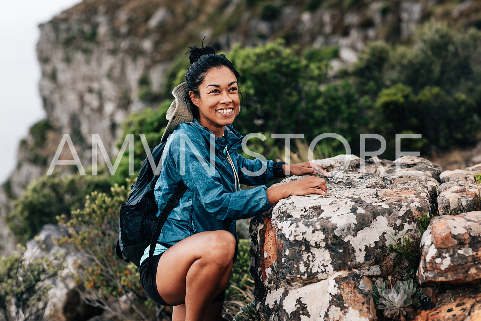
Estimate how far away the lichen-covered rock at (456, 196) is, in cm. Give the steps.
Endpoints: (437, 200), (480, 200)
Actual span ≈ 30.4 cm
Span in the image = 480 - 437 = 43 px
Focal length ≈ 320 px
Depth = focal length * actual span / span in the image = 320 * 30.4 / 43 = 226.2 cm
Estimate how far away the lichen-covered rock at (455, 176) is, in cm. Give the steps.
Endpoints: (439, 176), (474, 176)
Actual span ≈ 30.4 cm
Span in the image = 474 - 439 = 35 px
Depth = focal length * actual span / span in the image = 320 * 30.4 / 35 = 277.9 cm
